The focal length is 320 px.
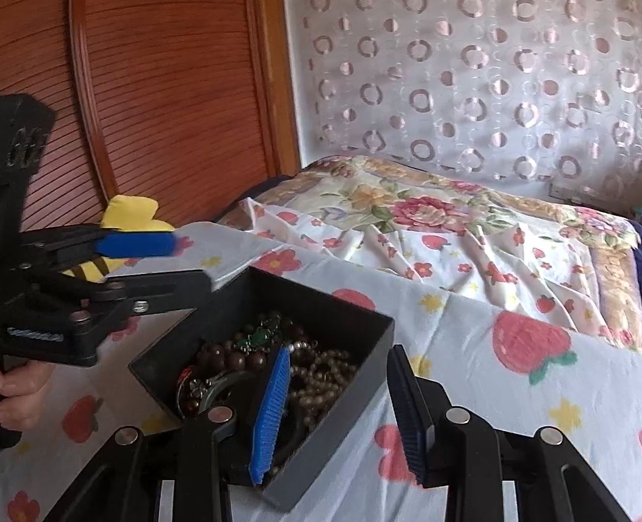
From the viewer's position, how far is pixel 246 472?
62 millimetres

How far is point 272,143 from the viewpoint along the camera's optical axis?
4.233 ft

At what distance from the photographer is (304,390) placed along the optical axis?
0.196m

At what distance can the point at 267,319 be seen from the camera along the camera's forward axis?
254 millimetres

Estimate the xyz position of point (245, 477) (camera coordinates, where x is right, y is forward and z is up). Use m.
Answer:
(-0.019, 0.063, -0.052)

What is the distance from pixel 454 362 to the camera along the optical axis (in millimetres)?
220

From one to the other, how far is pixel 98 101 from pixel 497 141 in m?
1.907

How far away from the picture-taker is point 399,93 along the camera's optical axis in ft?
5.708

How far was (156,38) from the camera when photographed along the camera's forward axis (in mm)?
691

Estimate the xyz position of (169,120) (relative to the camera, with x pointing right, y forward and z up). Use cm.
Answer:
(-47.7, 85.0, 44.2)

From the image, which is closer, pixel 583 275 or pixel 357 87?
pixel 583 275

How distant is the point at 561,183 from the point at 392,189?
1213 mm

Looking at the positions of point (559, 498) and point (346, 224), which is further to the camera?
point (346, 224)

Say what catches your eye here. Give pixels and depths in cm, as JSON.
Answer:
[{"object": "box", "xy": [339, 325], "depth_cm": 21.5}, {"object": "wooden wardrobe", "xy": [106, 55], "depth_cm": 58.4}]

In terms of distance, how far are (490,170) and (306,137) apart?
1309 millimetres

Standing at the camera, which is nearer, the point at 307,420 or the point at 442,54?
the point at 307,420

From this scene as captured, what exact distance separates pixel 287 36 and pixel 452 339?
2.316 metres

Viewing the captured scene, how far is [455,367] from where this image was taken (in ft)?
0.712
